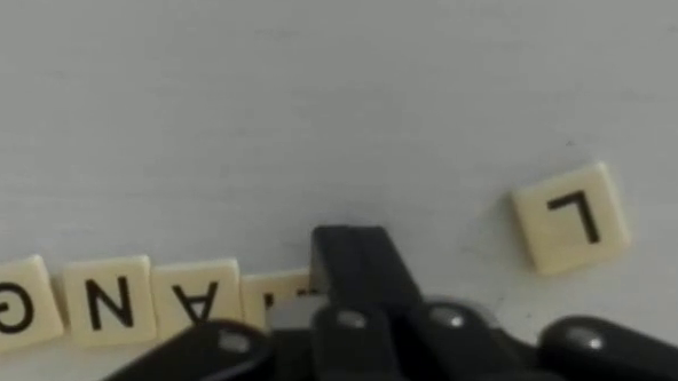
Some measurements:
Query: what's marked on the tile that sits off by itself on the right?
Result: it has a dark letter l on it, turned upside down.
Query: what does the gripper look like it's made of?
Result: black plastic or metal
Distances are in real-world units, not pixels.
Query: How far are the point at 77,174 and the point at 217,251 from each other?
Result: 3.4cm.
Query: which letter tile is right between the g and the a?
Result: the n tile
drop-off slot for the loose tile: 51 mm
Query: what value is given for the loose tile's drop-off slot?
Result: 51 mm
